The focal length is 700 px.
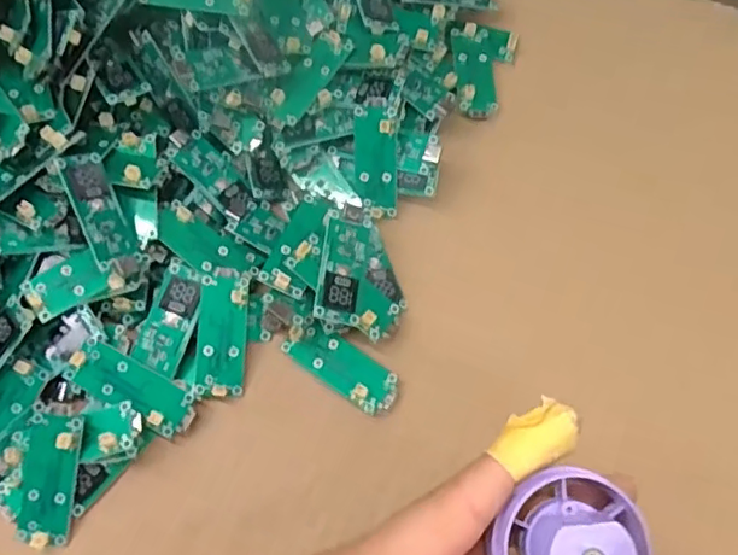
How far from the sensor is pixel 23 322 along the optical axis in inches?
10.75

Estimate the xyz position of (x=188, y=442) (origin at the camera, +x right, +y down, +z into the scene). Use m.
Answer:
(-0.071, 0.065, 0.280)

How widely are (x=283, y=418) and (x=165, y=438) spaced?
4.7 centimetres

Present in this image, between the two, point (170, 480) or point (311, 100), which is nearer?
point (170, 480)

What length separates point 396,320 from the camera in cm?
29.0

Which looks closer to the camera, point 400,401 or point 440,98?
point 400,401

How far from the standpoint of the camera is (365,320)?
279 mm

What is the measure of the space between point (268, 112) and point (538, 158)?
128mm

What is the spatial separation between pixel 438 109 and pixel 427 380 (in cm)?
12.4

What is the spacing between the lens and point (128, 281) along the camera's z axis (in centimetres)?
28.4

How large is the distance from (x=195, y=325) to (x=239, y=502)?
0.072m

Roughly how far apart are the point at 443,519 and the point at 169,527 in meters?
0.133

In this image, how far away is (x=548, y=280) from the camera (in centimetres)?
31.2

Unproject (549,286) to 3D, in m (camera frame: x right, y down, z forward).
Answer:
(0.080, 0.004, 0.310)

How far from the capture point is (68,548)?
0.869ft

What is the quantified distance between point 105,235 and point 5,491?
10.4 centimetres

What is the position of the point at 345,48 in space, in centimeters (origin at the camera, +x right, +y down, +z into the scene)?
(-1.1, -10.4, 31.9)

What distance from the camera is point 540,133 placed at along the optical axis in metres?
0.334

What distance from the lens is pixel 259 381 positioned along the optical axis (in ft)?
0.942

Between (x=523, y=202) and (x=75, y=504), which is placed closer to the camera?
(x=75, y=504)

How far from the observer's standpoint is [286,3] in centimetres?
32.5
